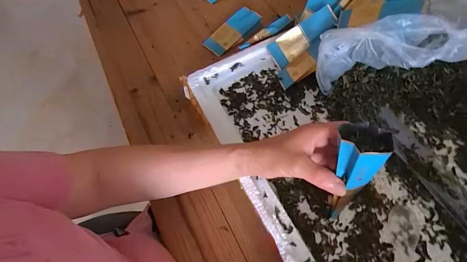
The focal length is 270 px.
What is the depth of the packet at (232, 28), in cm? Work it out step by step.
Edges: (210, 51), (256, 12)
Real size: about 12.7 cm
Apparent size = sqrt((256 - 210)^2 + (51 - 12)^2) = 60 px
Depth = focal length * real size / apparent size = 270 * 12.7 / 60 = 57.1 cm
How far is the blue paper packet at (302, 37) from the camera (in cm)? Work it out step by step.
Edges: (272, 58), (334, 13)
Real size: about 13.5 cm
Apparent size = sqrt((334 - 272)^2 + (58 - 13)^2) = 77 px
Depth = focal length * real size / apparent size = 270 * 13.5 / 77 = 47.3 cm
